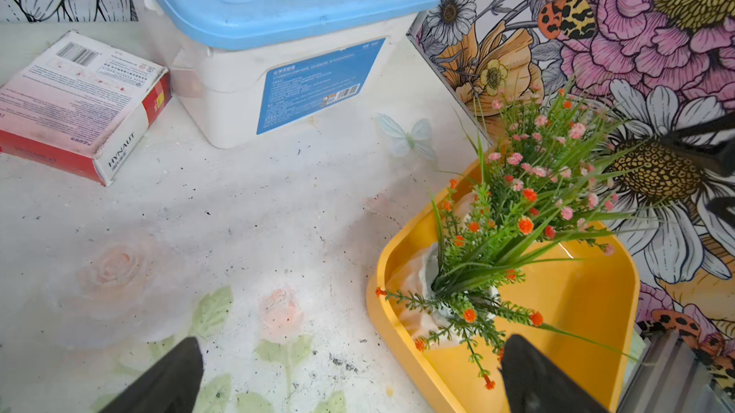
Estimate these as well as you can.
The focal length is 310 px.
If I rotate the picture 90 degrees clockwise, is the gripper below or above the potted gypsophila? Above
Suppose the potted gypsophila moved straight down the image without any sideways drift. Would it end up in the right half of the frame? Yes
